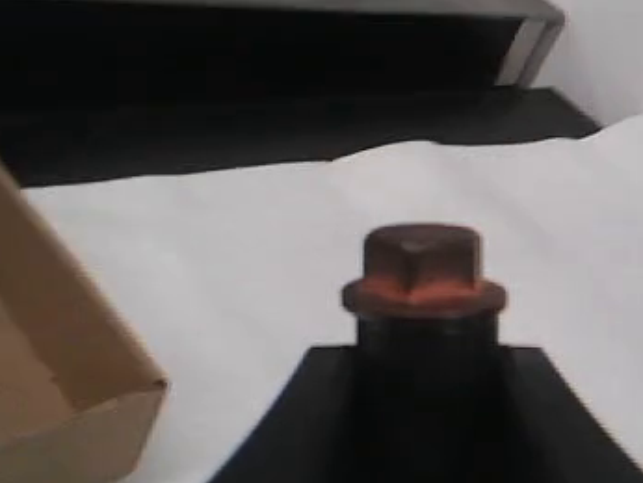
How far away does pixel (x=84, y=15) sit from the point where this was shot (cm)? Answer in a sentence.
Looking through the camera, pixel (x=84, y=15) is about 51.9 cm away.

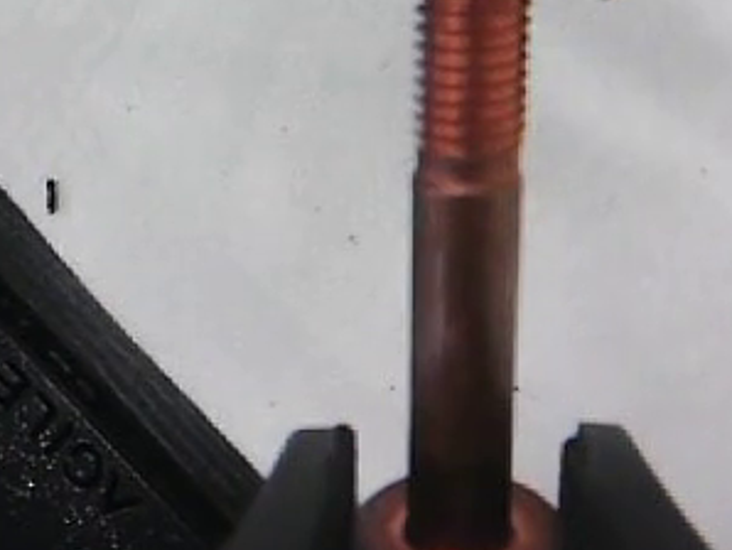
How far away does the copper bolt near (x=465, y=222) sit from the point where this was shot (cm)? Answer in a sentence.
Looking through the camera, the copper bolt near (x=465, y=222) is about 9.5 cm away.

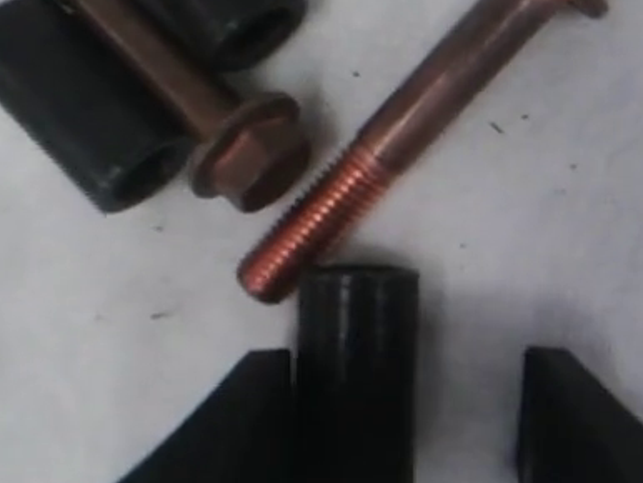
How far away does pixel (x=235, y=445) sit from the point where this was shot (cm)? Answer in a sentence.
Looking through the camera, pixel (x=235, y=445) is about 9.2 cm away.

